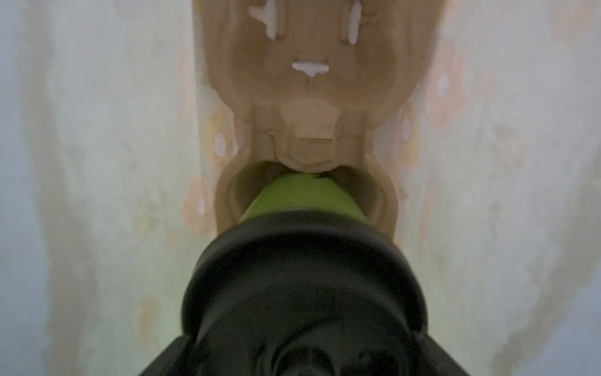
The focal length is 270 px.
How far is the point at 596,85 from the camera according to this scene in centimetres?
17.2

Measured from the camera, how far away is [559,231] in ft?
0.664

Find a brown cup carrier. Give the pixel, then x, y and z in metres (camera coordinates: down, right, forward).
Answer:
(315, 61), at (-0.063, 0.008, 0.147)

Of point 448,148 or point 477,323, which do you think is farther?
point 477,323

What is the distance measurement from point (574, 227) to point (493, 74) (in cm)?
12.7

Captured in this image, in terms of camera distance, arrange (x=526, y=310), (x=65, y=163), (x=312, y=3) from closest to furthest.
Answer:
(x=312, y=3)
(x=65, y=163)
(x=526, y=310)

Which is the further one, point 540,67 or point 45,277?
point 45,277

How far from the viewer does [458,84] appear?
0.567 ft

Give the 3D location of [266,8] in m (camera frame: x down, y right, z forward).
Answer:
(-0.084, -0.017, 0.137)

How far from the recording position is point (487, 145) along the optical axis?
7.35 inches

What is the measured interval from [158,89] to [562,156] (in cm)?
27.4

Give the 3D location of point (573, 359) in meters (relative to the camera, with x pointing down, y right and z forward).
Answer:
(0.140, 0.238, 0.238)

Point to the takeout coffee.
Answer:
(302,327)

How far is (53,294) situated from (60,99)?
16.0 centimetres

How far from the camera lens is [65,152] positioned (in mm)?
198

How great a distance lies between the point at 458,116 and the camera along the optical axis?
0.180 meters

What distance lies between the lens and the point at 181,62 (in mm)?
174

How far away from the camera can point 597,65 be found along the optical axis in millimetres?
169

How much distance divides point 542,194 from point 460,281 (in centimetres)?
8.3
